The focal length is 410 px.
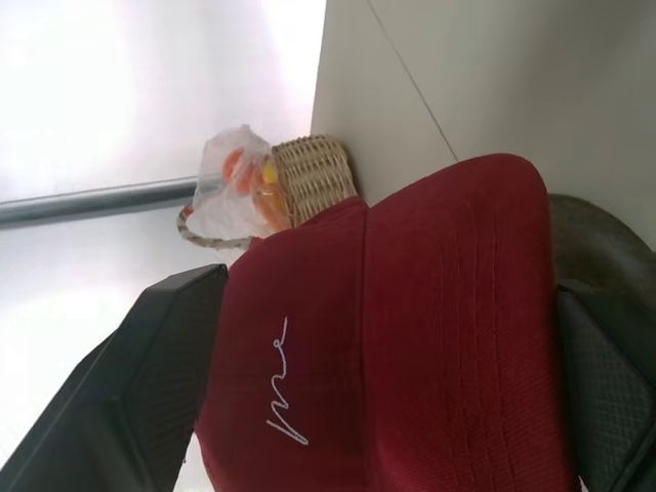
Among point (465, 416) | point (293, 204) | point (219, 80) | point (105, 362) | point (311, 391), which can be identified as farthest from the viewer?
point (219, 80)

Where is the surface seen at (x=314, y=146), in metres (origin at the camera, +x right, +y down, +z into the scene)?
(-0.018, -0.148, 0.587)

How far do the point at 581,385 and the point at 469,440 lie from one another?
2.5 centimetres

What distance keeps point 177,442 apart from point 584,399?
7.5 centimetres

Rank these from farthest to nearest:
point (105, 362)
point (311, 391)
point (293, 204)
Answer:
1. point (293, 204)
2. point (311, 391)
3. point (105, 362)

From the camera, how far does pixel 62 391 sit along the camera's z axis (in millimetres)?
60

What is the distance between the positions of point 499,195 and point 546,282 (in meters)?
0.025

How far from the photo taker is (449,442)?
3.42 inches

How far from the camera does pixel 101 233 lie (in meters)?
0.808

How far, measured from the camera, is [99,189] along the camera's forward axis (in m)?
0.829

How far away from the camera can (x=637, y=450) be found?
6.2cm

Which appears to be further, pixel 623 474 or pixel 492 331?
pixel 492 331

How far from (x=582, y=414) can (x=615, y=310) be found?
0.021m

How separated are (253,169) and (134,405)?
550 mm

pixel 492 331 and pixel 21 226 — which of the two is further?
pixel 21 226

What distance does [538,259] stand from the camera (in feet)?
0.296

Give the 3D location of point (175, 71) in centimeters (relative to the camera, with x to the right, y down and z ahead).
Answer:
(-26.1, -30.7, 69.5)

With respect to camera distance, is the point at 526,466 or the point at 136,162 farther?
the point at 136,162

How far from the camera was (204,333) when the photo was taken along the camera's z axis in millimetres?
85

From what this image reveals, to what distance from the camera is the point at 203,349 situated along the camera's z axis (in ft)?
0.275

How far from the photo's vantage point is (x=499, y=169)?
11.0 cm

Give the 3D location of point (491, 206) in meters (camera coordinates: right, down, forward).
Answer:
(0.041, -0.010, 0.100)

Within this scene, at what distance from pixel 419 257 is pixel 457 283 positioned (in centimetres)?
1.3
